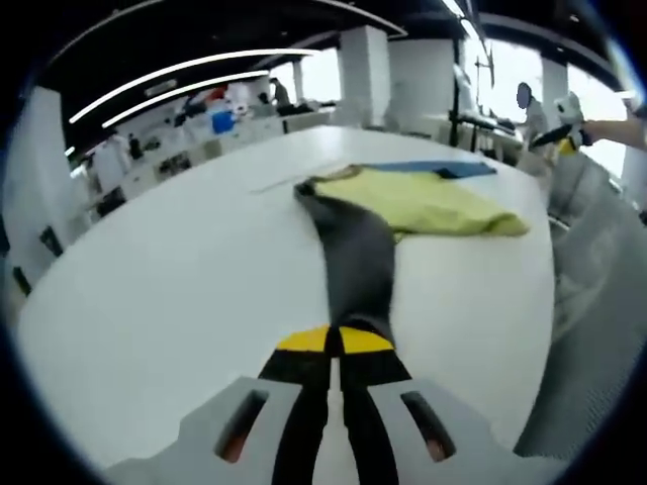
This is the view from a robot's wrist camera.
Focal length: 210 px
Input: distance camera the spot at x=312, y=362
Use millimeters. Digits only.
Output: 76
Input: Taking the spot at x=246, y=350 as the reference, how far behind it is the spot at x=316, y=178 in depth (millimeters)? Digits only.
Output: 294
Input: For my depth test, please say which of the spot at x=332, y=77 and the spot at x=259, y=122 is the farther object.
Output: spot at x=332, y=77
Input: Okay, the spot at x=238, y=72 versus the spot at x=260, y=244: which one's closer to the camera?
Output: spot at x=260, y=244
